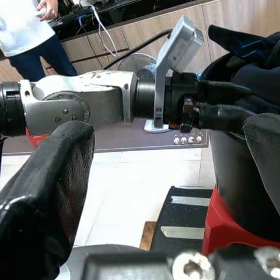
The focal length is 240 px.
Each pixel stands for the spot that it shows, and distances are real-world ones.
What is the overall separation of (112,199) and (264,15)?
995mm

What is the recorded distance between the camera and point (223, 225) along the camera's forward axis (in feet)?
1.567

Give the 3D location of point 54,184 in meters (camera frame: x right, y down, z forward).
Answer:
(-0.022, 0.011, 0.062)

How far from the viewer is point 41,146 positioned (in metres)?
0.072

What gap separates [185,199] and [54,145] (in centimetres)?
89.6

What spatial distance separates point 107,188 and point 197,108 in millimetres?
925

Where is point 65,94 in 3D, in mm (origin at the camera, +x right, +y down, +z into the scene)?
(-68, -42, 218)

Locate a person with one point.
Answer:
(10, 24)

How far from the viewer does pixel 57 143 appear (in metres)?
0.073

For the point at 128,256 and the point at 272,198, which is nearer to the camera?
the point at 128,256

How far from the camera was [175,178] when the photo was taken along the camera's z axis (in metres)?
1.011

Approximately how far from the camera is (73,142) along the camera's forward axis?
0.250ft

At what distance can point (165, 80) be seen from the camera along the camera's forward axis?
233 mm

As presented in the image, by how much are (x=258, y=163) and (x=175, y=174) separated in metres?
0.947

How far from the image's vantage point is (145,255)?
0.052 m

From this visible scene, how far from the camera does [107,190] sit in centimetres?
109.3

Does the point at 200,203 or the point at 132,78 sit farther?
the point at 200,203

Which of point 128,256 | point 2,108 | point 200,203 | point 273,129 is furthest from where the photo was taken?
point 200,203
